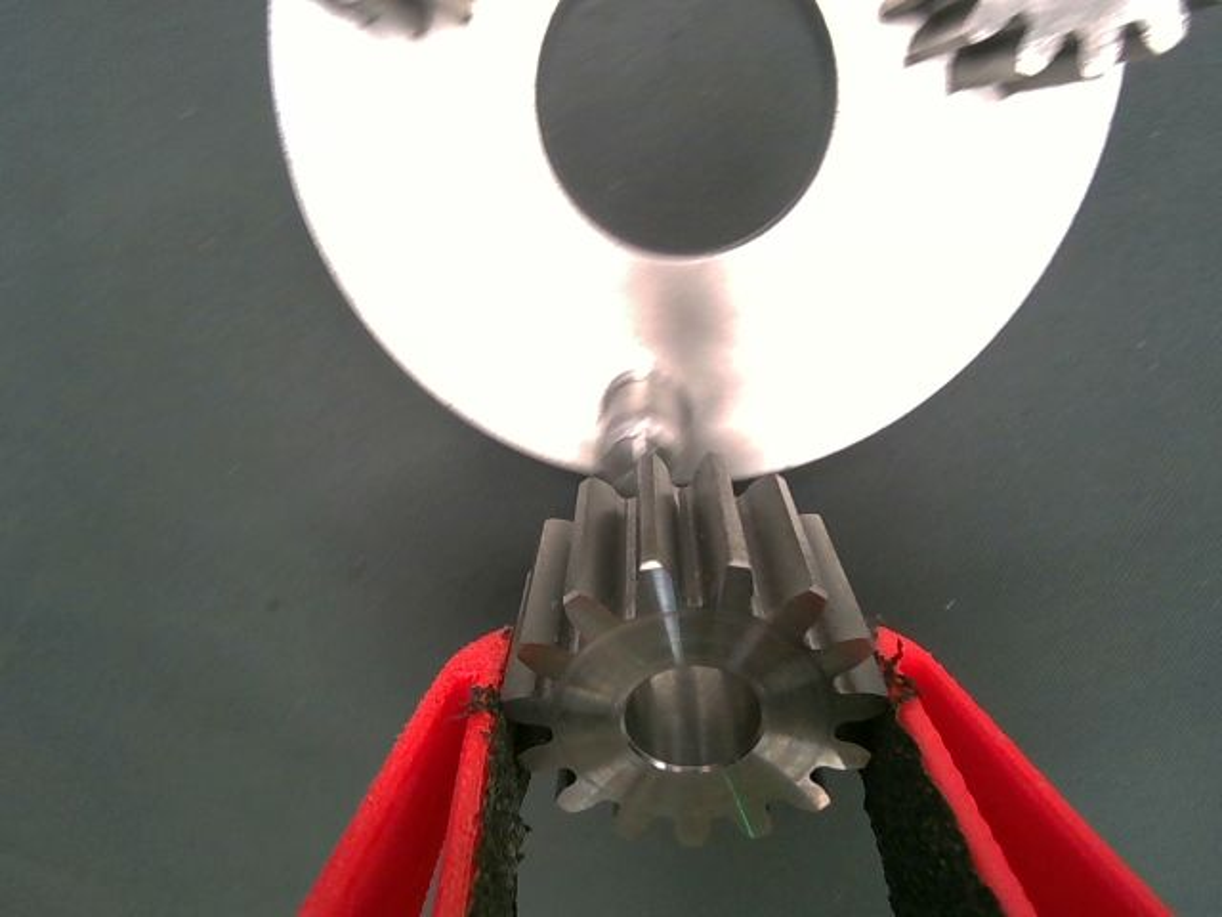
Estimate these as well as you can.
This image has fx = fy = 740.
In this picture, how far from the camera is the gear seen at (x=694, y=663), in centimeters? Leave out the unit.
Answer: 7.7
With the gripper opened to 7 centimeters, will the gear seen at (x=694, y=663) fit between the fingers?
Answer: yep
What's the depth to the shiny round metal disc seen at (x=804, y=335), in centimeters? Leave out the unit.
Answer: 14.0
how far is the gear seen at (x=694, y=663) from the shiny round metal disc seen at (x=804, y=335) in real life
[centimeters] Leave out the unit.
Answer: 8.2
